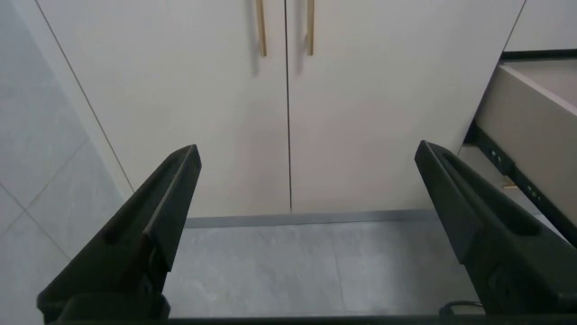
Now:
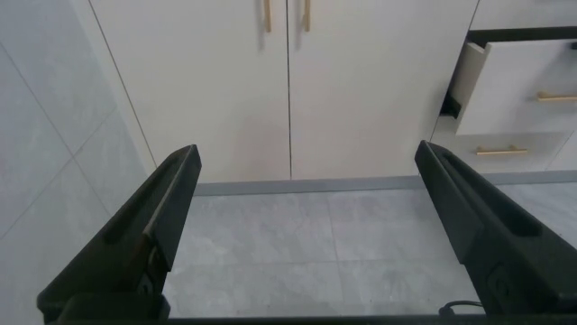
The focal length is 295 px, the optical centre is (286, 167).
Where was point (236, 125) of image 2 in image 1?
[228, 157]
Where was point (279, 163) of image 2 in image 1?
[278, 197]
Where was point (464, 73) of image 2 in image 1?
[495, 101]
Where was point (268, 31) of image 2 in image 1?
[263, 55]
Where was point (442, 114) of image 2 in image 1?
[465, 143]
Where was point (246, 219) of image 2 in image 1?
[241, 257]
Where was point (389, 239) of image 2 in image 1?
[402, 283]
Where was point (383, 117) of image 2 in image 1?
[398, 148]
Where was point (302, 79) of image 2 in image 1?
[304, 107]
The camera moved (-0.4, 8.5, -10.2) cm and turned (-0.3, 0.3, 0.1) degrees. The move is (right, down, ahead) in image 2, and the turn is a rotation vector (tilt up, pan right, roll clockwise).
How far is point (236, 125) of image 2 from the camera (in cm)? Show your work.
Same point in image 1: (228, 157)
Lens distortion: small
Corrected for the turn = (228, 157) rotated by (0.3, -0.3, -0.1) degrees = (226, 156)
Shift in y = 156 − 125 = 31 px
Pixels from centre = 156 − 167 = -11 px
Depth = (focal length × move down − pixels from centre × move ahead) / shift = (295 × 8.5 − (-11) × (-10.2)) / 31 = (2507.5 − 112.2) / 31 = 2395.3 / 31 = 77.3 cm
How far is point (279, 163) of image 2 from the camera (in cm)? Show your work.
Same point in image 1: (278, 197)
Lens distortion: small
Corrected for the turn = (278, 197) rotated by (0.3, -0.3, -0.1) degrees = (277, 195)
Shift in y = 195 − 163 = 32 px
Pixels from centre = 195 − 167 = 28 px
Depth = (focal length × move down − pixels from centre × move ahead) / shift = (295 × 8.5 − 28 × (-10.2)) / 32 = (2507.5 − (-285.6)) / 32 = 2793.1 / 32 = 87.3 cm
